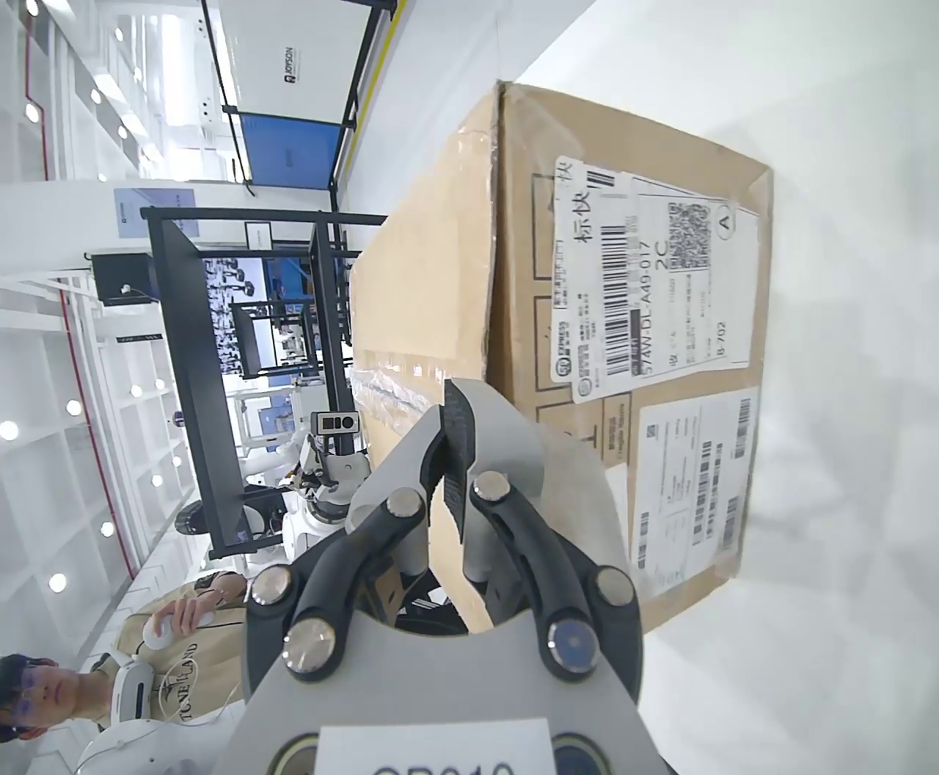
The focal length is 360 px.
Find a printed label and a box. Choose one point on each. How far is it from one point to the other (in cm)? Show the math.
Printed label: at (656, 267), depth ≈ 13.3 cm
Box: at (461, 283), depth ≈ 13.4 cm
Gap across the image ≈ 7.6 cm
Depth gap = 13.4 - 13.3 = 0.1 cm
Total distance = sqrt(gap across the image^2 + depth gap^2) = sqrt(7.6^2 + 0.1^2) = 7.6 cm
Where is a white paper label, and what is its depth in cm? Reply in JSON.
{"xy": [695, 445], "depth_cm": 16.4}
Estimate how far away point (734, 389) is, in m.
0.169
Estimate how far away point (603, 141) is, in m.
0.114
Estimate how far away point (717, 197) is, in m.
0.141
